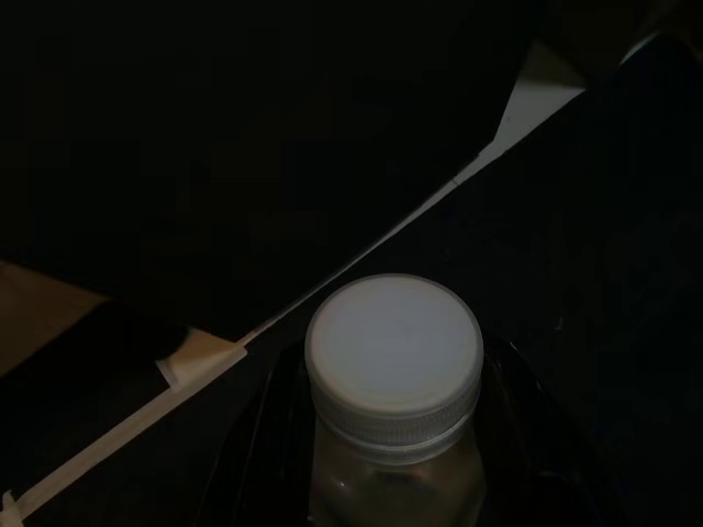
[request] What's the distance to the white screw cap at pixel (x=394, y=351) from the camera position?
[reply] 80 millimetres from the camera.
[request] What's the distance to pixel (x=660, y=406) from the camera position?
[reply] 550 millimetres from the camera.
[request] What's the distance to pixel (x=379, y=438) from the camera position?
[reply] 76 millimetres from the camera.
[request] What's the distance to pixel (x=660, y=327) from the camera position?
[reply] 576 millimetres from the camera.
[request] What's the distance to pixel (x=576, y=322) from the camera position?
[reply] 593 millimetres from the camera.
[request] What's the distance to pixel (x=80, y=493) from the camera position?
[reply] 618 millimetres from the camera.
